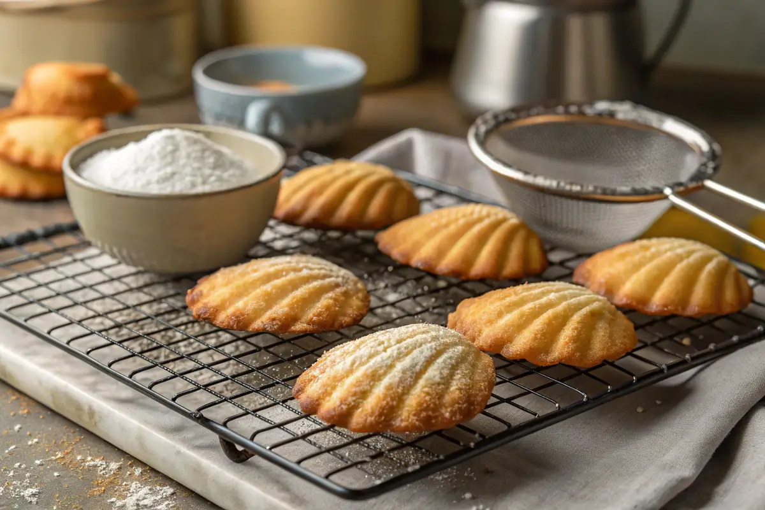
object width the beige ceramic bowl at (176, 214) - 8.9cm
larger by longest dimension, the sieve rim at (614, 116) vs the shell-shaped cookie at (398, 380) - the sieve rim
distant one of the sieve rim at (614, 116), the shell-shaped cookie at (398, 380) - the sieve rim
